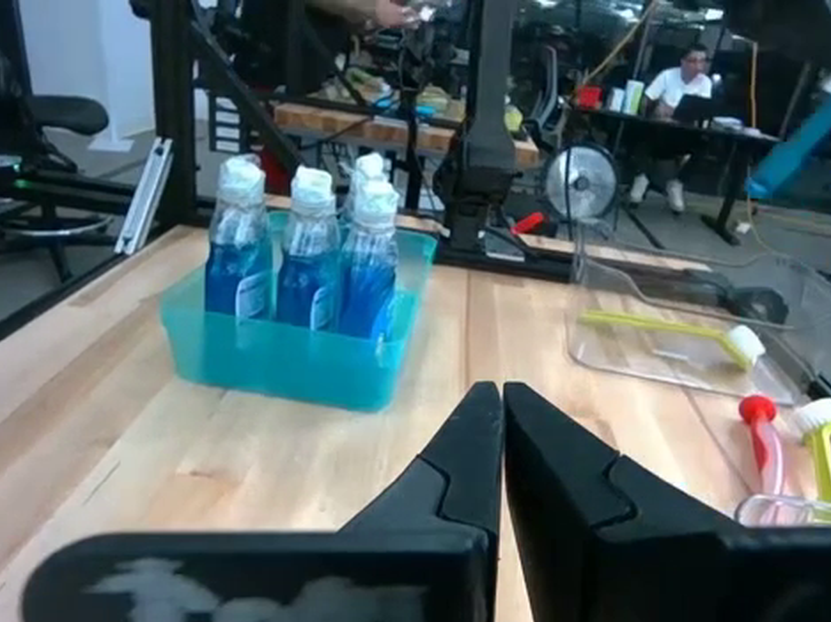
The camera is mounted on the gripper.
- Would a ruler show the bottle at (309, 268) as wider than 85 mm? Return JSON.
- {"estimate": false}
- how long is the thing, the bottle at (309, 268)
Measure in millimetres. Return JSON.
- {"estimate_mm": 112}
